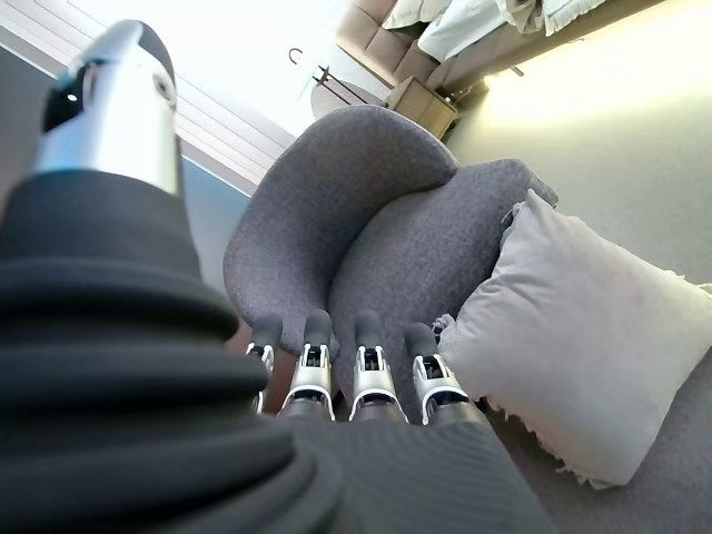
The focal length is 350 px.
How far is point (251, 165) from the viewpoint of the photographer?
7.240 ft

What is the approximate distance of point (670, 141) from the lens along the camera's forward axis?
2.916ft

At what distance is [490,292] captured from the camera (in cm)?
66.1

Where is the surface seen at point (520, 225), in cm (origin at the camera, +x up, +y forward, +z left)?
(4.1, 69.5, -37.8)

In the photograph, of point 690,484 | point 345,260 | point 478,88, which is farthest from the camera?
point 478,88

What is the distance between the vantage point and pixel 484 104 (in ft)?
6.128

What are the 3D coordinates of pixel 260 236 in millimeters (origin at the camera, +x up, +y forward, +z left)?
(35, 1240, 249)

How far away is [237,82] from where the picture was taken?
6.793 ft

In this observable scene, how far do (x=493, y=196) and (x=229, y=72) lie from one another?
6.035 feet

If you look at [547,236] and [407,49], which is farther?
[407,49]

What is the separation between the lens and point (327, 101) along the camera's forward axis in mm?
2163

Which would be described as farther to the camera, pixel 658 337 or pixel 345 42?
pixel 345 42

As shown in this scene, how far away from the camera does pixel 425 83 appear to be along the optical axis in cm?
219.6

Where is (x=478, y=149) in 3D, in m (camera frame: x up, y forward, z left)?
(0.466, 1.686, -0.720)

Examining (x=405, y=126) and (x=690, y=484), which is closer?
(x=690, y=484)

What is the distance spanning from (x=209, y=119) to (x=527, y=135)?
1.680 meters

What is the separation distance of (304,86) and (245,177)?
0.665 meters

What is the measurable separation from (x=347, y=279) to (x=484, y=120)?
49.14 inches

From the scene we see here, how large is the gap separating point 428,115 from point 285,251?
1337 mm

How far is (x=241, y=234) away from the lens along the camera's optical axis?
1.241m

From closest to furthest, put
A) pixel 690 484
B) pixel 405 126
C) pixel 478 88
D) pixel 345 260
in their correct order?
pixel 690 484 → pixel 405 126 → pixel 345 260 → pixel 478 88

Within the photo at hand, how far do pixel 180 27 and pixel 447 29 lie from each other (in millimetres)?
1440

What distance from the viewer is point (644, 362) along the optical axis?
1.865 feet
